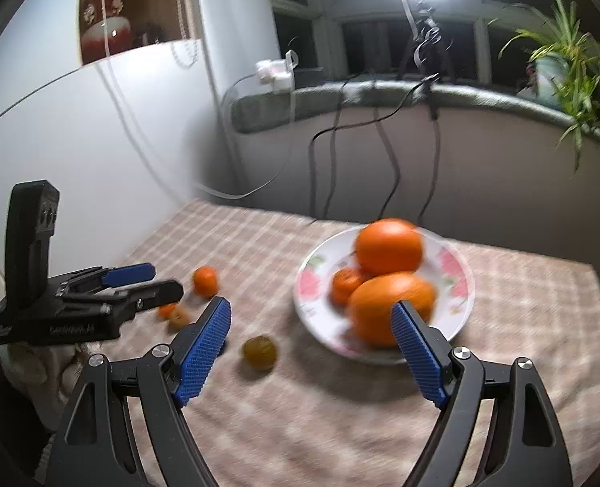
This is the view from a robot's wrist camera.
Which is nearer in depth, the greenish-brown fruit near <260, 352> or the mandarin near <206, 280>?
greenish-brown fruit
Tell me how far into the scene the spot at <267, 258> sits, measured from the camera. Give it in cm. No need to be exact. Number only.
34
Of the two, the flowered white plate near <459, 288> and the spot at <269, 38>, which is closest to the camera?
flowered white plate near <459, 288>
